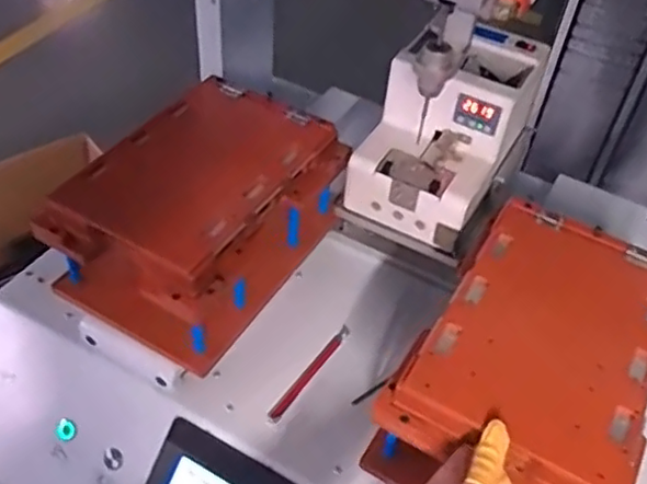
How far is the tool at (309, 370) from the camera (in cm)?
72.0
